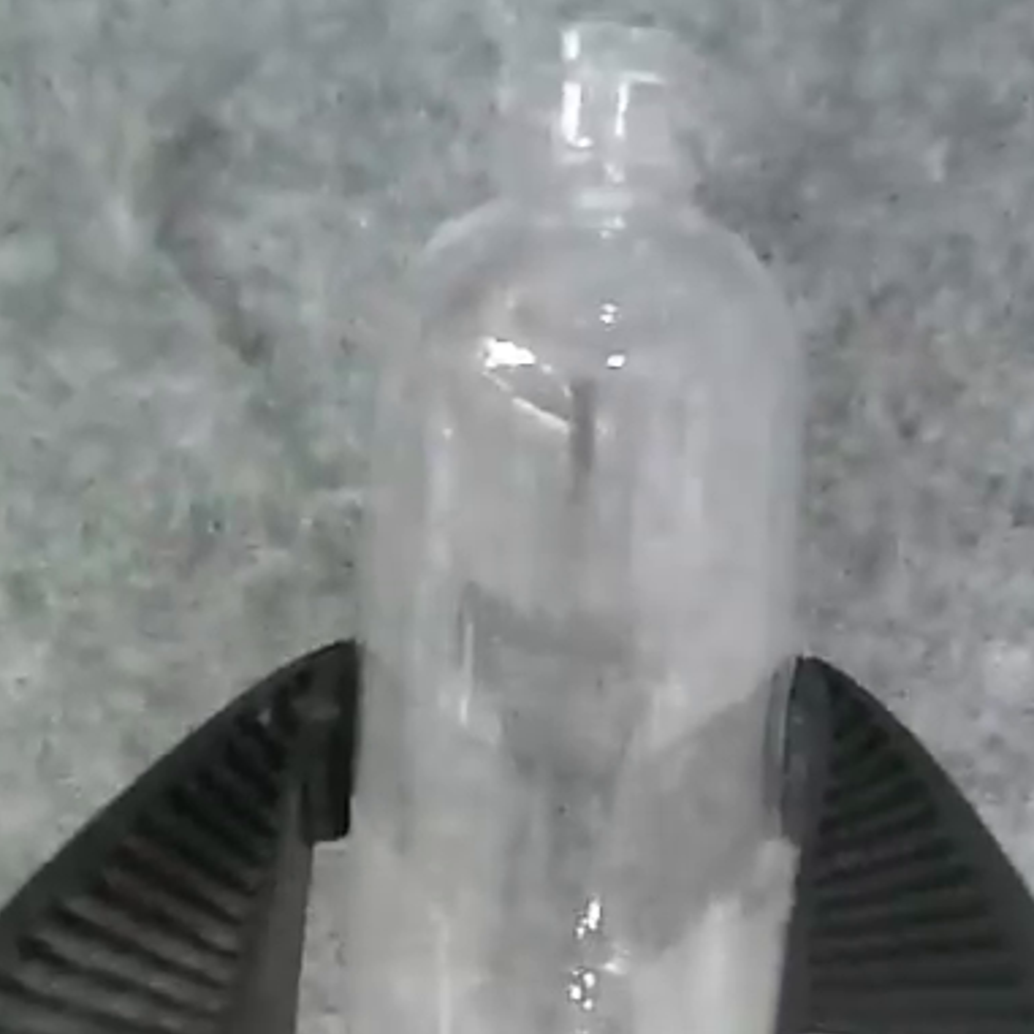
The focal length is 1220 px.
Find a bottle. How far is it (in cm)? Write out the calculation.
Location: (530, 696)
Endpoints: (364, 582), (790, 591)
Apparent size = sqrt((790 - 364)^2 + (591 - 582)^2) = 426 px
True size: about 4.9 cm
Depth = focal length * true size / apparent size = 1220 * 4.9 / 426 = 14.0 cm
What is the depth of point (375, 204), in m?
0.133
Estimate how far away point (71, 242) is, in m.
0.130
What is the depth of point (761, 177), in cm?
13.8
